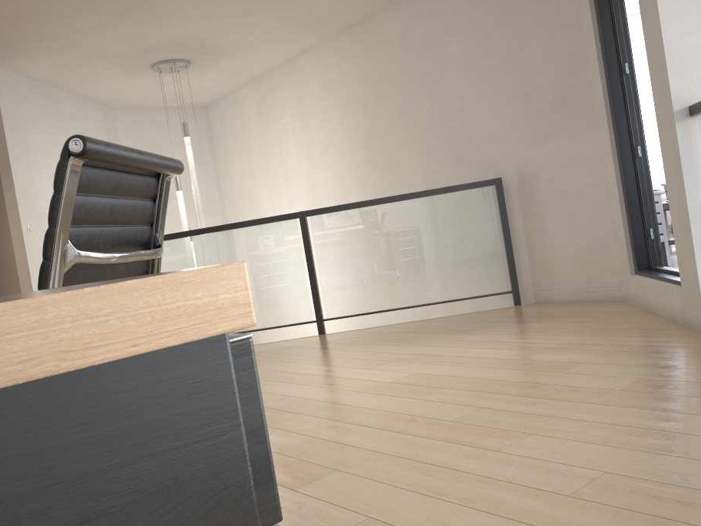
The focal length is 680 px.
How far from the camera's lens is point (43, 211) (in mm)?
6277

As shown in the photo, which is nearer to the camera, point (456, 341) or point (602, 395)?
point (602, 395)

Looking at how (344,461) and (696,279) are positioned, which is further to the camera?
(696,279)

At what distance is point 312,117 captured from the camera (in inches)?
280

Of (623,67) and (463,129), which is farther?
(463,129)

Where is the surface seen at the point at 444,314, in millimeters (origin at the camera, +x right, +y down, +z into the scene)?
(839, 457, 6054)

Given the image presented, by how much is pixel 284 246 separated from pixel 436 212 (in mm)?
1245

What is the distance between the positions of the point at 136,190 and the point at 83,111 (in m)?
6.56

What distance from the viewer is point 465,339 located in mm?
4203

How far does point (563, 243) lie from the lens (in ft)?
16.4

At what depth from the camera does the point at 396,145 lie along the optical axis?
6199mm

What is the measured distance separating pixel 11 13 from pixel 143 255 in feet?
14.3

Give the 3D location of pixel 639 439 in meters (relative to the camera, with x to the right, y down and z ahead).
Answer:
(0.88, 0.53, 2.07)

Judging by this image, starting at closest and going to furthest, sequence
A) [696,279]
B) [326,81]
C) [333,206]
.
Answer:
[696,279] < [333,206] < [326,81]

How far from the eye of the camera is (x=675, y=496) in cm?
166

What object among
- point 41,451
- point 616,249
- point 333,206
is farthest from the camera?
point 333,206

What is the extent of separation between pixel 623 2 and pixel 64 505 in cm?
470

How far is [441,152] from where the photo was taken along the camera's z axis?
19.0ft

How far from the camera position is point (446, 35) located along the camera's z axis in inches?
218

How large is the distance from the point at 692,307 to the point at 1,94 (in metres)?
5.63

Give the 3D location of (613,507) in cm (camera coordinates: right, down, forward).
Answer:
(64, 59, 165)

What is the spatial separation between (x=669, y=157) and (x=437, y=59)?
268 cm

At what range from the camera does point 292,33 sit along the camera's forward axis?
20.8ft
